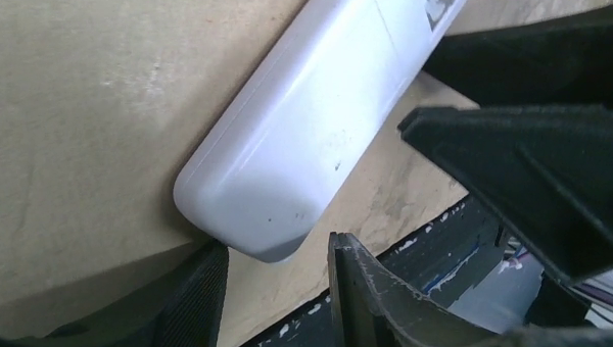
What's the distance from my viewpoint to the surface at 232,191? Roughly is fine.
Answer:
Close to 0.12 m.
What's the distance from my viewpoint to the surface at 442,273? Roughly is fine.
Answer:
Close to 0.34 m.
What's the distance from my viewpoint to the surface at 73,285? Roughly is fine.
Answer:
Close to 0.12 m.
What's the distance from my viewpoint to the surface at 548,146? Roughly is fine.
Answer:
Close to 0.14 m.
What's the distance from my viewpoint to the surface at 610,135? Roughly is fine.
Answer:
Close to 0.12 m.
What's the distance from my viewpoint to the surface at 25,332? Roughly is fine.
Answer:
Close to 0.11 m.
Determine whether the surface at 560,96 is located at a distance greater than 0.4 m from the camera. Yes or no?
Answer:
no
